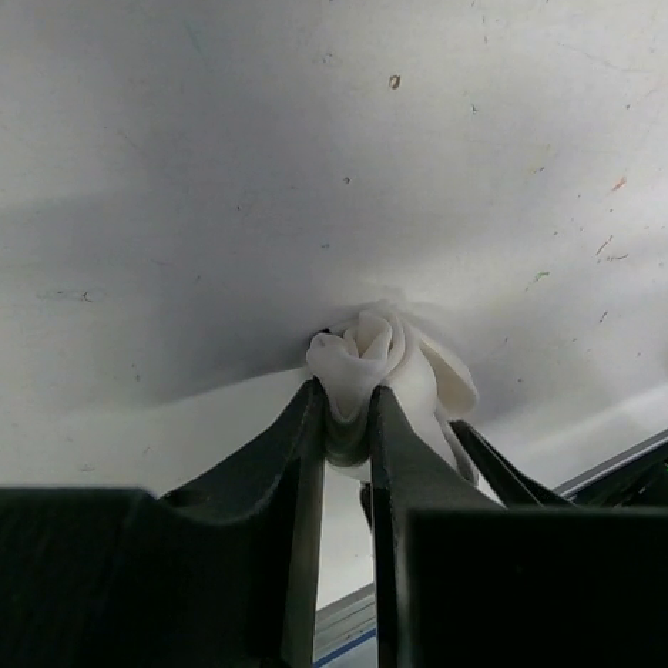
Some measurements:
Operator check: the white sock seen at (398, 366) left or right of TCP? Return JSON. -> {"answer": "right"}
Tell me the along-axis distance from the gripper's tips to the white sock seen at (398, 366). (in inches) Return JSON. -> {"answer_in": 0.4}
